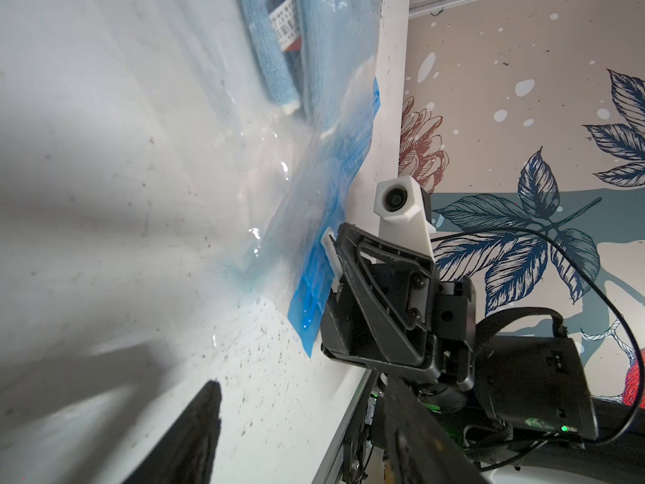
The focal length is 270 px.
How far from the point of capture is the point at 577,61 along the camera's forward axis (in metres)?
0.554

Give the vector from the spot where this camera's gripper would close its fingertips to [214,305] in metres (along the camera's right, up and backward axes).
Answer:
(-0.039, 0.023, -0.016)

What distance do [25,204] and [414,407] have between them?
0.355 feet

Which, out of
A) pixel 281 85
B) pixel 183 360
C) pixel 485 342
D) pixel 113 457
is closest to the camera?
pixel 113 457

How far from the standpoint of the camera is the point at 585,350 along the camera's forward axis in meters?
0.564

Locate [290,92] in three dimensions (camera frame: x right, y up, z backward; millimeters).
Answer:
(-17, 75, -143)

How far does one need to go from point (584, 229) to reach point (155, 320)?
2.358 feet

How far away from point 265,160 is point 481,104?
26.02 inches

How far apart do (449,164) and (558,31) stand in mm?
296

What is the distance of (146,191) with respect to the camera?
0.258 ft

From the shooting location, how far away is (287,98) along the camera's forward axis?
14.2 centimetres

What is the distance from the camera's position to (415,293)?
17.5cm

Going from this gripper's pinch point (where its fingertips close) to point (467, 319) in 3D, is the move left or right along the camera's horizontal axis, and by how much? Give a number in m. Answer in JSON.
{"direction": "right", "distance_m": 0.094}

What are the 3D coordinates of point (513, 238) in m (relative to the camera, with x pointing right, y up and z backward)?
(0.396, 0.007, -0.599)

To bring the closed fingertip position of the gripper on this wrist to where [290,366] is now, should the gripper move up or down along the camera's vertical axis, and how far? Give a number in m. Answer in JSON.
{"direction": "down", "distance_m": 0.031}

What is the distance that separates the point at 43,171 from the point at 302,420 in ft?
0.721

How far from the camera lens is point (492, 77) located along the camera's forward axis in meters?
0.612

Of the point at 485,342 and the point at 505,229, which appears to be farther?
the point at 505,229

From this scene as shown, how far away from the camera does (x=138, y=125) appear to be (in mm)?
74

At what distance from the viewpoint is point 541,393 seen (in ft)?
0.629

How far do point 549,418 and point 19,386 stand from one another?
0.262 m

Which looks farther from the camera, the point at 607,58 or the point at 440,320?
the point at 607,58

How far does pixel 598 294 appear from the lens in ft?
1.801

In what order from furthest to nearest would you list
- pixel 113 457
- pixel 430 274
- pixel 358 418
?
pixel 358 418 → pixel 430 274 → pixel 113 457

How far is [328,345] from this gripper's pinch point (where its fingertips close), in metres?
0.094

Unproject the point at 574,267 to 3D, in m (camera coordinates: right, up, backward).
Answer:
(0.478, -0.044, -0.557)

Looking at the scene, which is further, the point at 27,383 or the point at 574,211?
the point at 574,211
